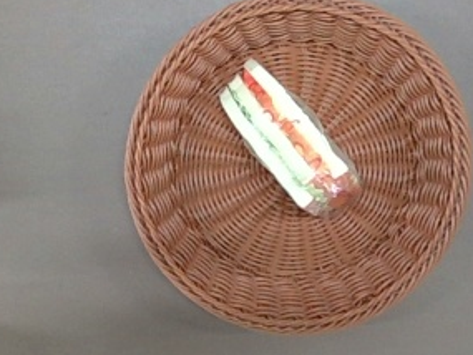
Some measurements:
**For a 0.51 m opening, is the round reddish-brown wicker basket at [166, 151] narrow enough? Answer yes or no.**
Yes.

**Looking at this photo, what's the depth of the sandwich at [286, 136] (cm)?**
About 50.3 cm.

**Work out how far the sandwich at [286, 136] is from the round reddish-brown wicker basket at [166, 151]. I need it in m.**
About 0.129 m.

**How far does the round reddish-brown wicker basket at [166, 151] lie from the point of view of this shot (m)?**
About 0.585 m.

